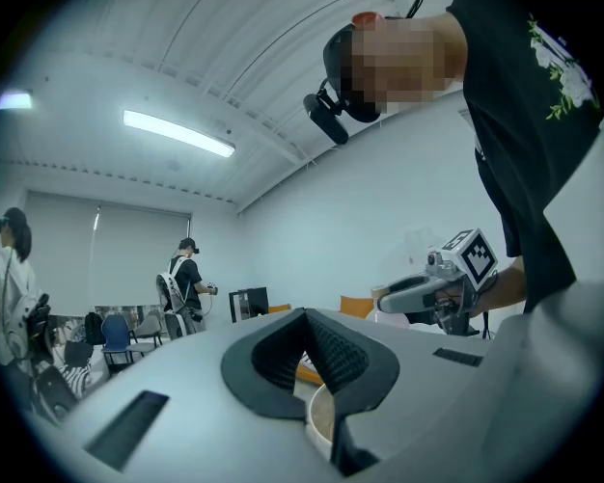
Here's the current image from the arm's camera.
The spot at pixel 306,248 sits 7.1 feet from the camera.
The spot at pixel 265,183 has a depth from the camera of 9.0 feet.
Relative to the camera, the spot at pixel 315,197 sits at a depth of 7.0 feet.
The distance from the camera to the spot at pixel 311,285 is 6.7 feet.
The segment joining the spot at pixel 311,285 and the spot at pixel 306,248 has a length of 1.8 feet.
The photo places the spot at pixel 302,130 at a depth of 5.6 feet.
